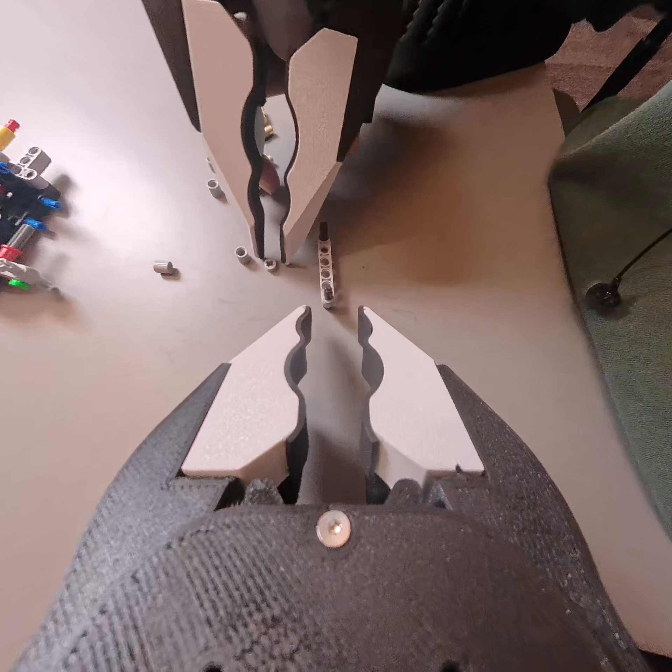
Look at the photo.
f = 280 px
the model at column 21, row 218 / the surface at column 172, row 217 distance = 8.1cm
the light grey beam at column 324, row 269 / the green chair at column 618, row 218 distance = 16.6cm
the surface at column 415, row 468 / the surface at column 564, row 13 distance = 36.4cm
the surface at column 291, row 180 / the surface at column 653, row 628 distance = 28.1cm
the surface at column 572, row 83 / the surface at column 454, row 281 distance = 190.8cm
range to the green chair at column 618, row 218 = 15.7cm
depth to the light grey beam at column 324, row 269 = 16.8cm
